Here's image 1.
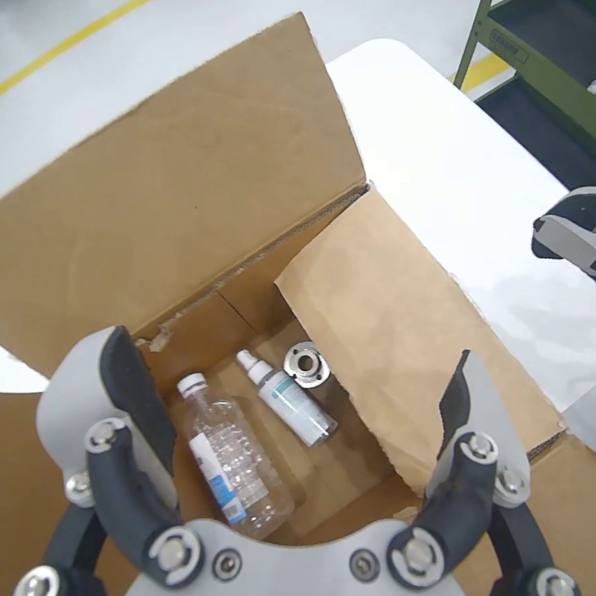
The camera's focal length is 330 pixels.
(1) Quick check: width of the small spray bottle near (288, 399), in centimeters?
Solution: 4.0 cm.
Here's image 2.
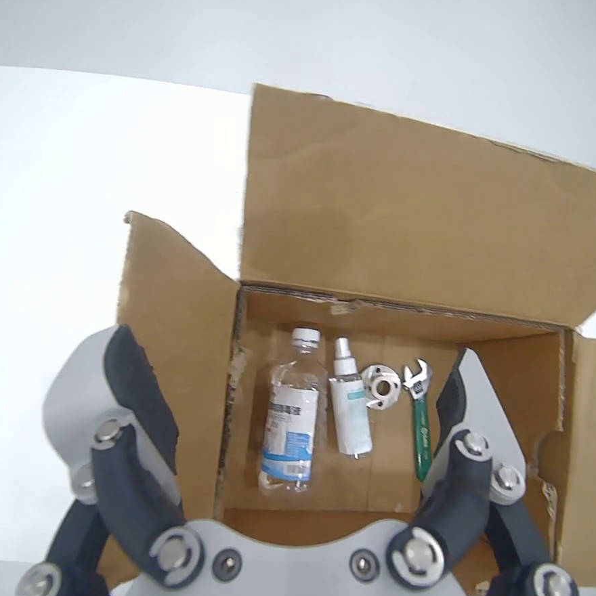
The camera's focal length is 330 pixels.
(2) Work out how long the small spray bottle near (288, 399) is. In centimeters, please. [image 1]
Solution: 14.6 cm.
